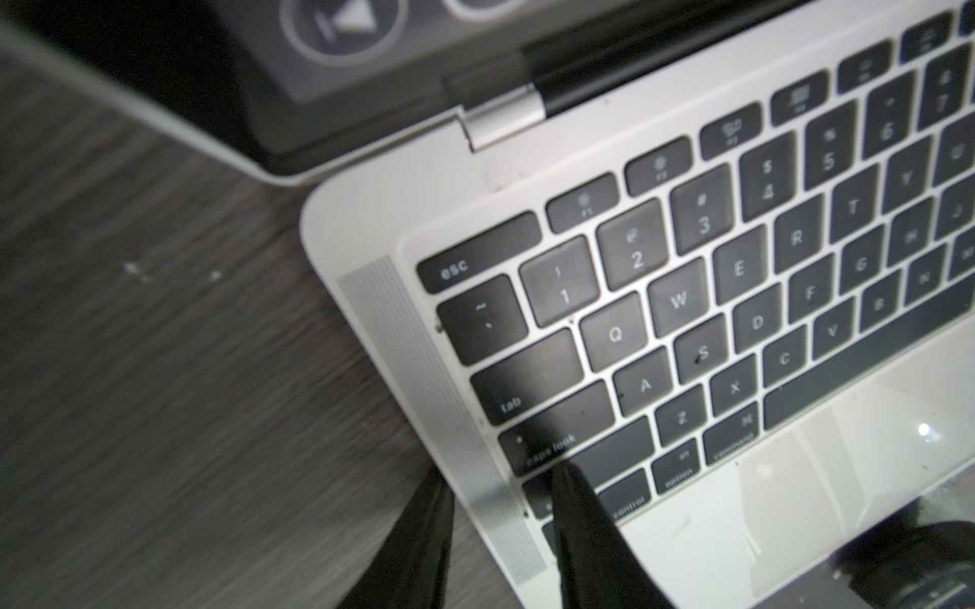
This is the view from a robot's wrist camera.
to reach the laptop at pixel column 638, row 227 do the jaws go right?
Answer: Yes.
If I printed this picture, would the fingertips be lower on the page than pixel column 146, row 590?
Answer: No.
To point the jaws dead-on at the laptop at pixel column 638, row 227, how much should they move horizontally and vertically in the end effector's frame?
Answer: Move the gripper 1.3 in to the right and 2.6 in up.
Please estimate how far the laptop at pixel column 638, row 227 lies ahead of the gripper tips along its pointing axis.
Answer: Close to 0.5 in.
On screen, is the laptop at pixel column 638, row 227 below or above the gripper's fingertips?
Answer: The laptop at pixel column 638, row 227 appears above the gripper's fingertips in the image.
